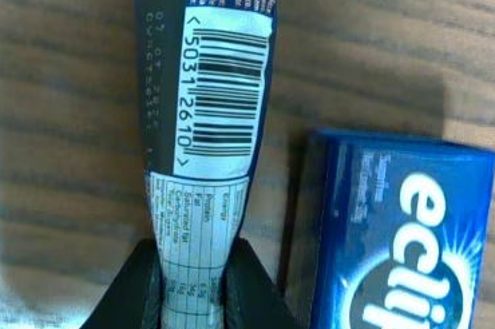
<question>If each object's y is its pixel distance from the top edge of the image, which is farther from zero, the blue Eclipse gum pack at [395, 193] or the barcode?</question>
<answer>The blue Eclipse gum pack</answer>
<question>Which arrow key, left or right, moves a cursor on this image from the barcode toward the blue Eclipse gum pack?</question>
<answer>Right</answer>
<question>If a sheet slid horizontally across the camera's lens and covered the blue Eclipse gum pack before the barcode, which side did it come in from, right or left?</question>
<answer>Right</answer>
